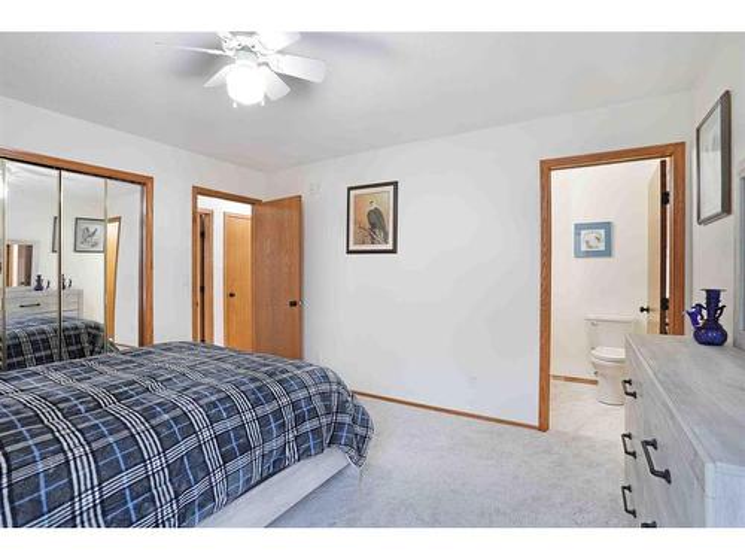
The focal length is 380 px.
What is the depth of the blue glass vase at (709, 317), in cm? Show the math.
Endpoints: (707, 288), (707, 346)
Physical span ≈ 23.1 cm
Span in pixels = 346 − 288 = 58 px
Distance from the camera = focal length × physical span ÷ span in pixels = 380 × 23.1 ÷ 58 = 151.3 cm
